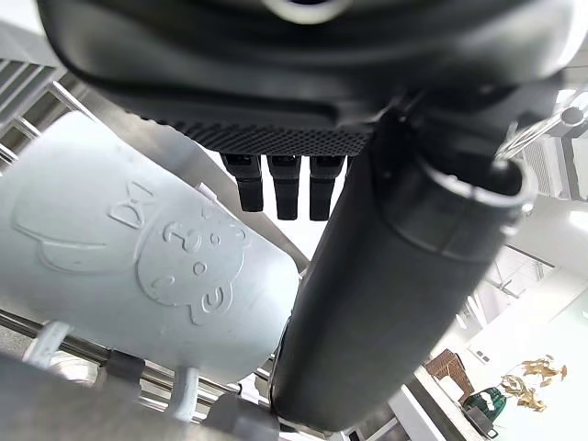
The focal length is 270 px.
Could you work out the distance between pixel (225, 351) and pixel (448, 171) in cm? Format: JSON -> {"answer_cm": 11.4}
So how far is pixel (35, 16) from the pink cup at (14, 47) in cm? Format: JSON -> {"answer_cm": null}
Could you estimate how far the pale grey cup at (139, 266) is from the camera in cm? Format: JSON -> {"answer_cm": 10.2}
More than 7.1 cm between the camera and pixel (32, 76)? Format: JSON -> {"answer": true}
